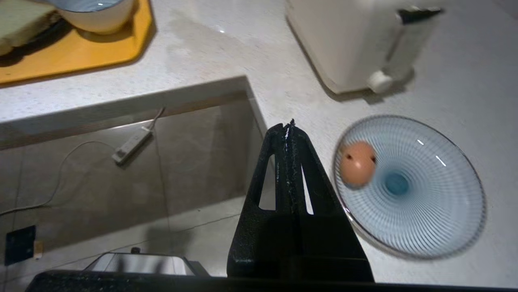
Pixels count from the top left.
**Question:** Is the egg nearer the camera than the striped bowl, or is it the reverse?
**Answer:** The egg

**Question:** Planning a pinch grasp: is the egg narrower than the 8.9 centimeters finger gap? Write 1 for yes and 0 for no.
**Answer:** 1

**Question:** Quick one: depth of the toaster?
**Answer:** 31.5 centimeters

